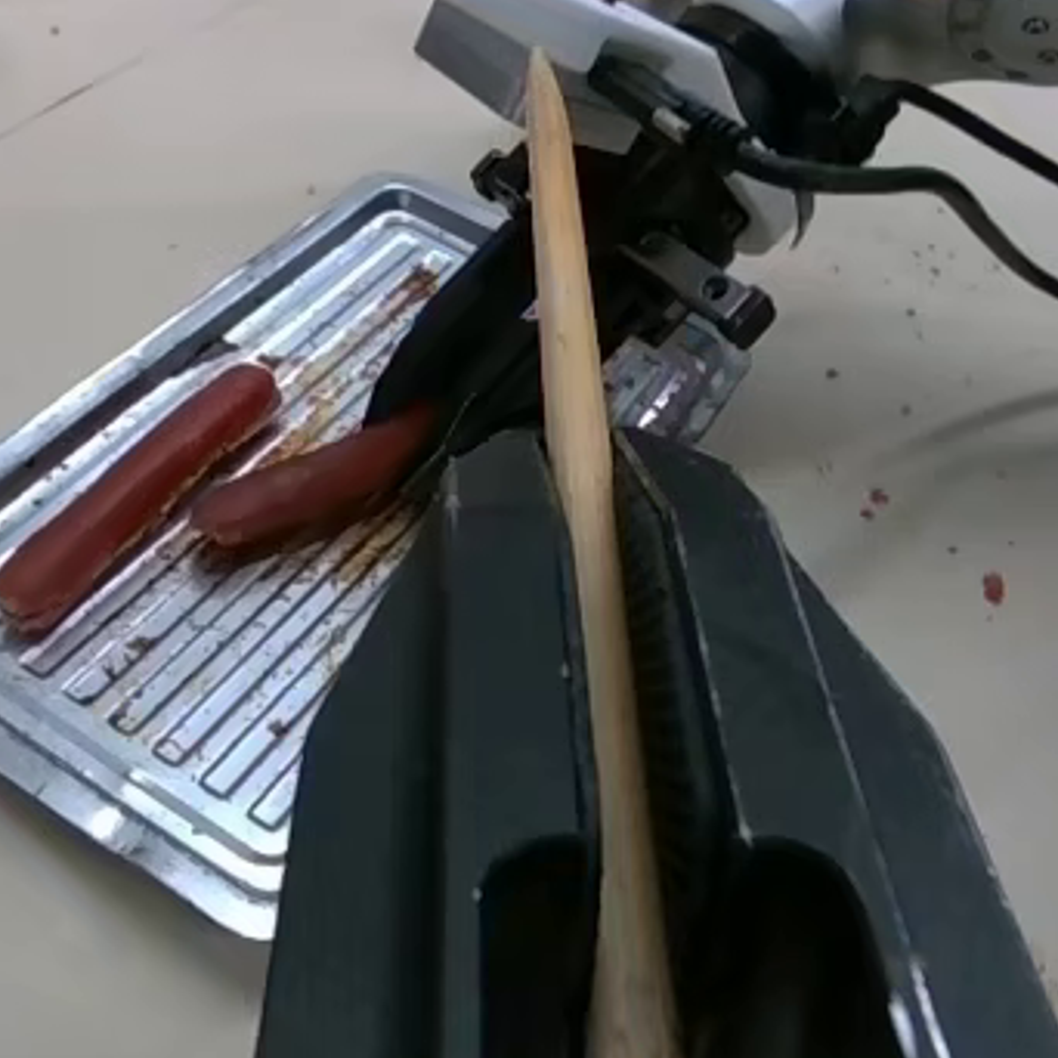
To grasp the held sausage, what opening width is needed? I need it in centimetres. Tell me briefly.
2.1cm wide.

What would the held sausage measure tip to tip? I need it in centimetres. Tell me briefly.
Roughly 5.9cm at its longest.

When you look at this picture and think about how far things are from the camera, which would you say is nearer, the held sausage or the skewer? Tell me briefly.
It looks like the skewer is nearer.

